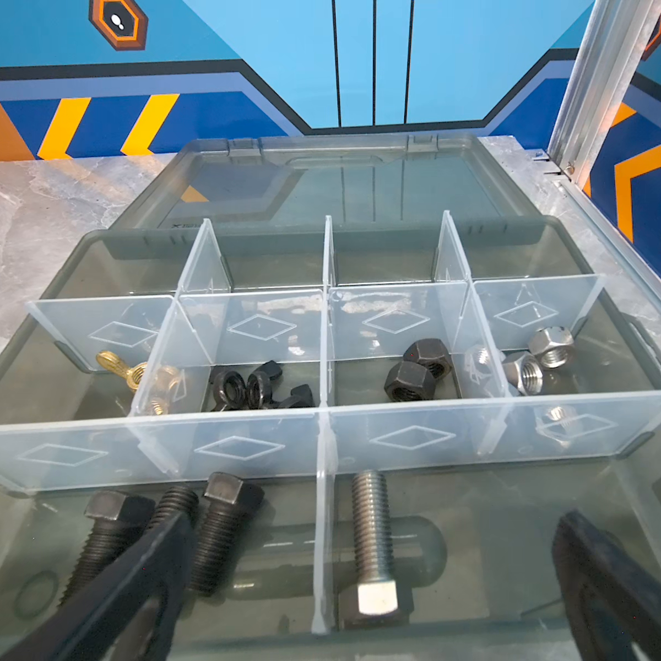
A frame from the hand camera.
The gap from the gripper tips to the wing nuts at (122, 367) is around 7.1 in.
The arm's lateral step to align the jaws with the long bolt at (369, 525) is 0.1 in to the left.
The camera sees the long bolt at (369, 525) at a depth of 6.0 in.
To be in line with the short bolts at (222, 532), the fingertips should slide 2.5 in to the left.
